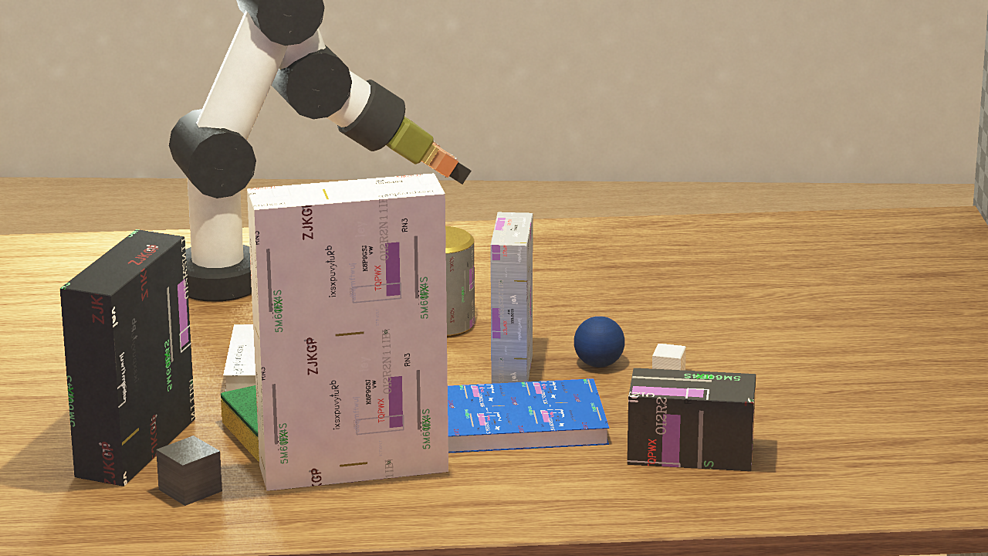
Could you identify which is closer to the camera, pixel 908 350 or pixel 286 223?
pixel 286 223

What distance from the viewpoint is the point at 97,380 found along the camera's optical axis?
258.8cm

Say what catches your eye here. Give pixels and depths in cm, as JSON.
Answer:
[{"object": "book", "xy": [525, 415], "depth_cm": 272.6}, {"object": "box", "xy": [128, 356], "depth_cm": 259.6}]

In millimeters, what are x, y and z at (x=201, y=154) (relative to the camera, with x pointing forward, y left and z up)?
(2971, 334, 141)

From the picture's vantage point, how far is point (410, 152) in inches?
121.10

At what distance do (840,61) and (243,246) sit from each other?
2941mm

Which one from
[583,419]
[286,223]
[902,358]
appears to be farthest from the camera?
[902,358]

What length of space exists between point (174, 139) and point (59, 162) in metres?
2.999

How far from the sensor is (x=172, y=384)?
270.1 cm

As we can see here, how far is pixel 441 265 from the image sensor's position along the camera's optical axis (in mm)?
2560

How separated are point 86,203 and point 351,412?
10.927 ft

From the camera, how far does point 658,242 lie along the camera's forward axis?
3203 millimetres

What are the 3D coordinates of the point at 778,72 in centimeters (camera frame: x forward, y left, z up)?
(582.2, -63.8, 46.0)

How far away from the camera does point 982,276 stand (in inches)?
122.26

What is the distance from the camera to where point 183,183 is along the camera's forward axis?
233.79 inches

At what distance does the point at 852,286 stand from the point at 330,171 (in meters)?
2.990

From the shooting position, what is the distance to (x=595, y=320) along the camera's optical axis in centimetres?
285.9

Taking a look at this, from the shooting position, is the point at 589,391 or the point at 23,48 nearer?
the point at 589,391
